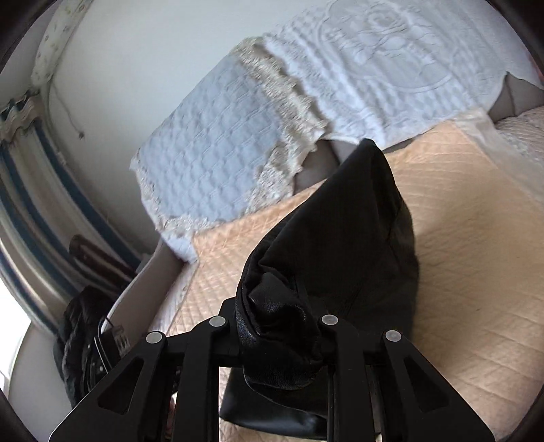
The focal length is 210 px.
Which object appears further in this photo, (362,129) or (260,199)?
(260,199)

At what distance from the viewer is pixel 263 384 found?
7.0 cm

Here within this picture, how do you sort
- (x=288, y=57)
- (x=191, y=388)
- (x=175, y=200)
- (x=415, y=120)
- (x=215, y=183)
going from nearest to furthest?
(x=191, y=388) → (x=415, y=120) → (x=288, y=57) → (x=215, y=183) → (x=175, y=200)

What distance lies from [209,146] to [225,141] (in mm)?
59

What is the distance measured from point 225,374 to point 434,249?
0.390 metres

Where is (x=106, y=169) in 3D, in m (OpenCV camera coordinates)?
(-1.090, -0.394, 1.041)

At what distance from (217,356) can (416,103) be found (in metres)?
0.597

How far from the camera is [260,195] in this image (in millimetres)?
581

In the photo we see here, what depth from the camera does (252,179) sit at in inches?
22.28

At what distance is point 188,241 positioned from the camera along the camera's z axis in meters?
0.752

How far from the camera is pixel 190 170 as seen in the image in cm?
63.4

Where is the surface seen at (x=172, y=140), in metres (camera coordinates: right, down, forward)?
(-0.338, -0.306, 0.624)

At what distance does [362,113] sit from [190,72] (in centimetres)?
69.8

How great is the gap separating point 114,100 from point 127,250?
1030 mm

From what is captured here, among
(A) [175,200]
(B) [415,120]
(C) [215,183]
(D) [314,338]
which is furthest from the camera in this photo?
(A) [175,200]

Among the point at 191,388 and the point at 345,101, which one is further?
the point at 345,101

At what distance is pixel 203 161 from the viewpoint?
603 mm

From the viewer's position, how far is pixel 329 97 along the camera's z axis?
44.1cm

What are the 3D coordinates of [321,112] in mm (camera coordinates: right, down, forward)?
(131, -298, 468)

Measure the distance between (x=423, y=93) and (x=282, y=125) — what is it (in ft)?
1.300

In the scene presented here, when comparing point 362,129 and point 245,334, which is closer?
point 245,334

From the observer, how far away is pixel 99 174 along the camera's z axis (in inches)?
41.84

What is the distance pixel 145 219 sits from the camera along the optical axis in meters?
1.303
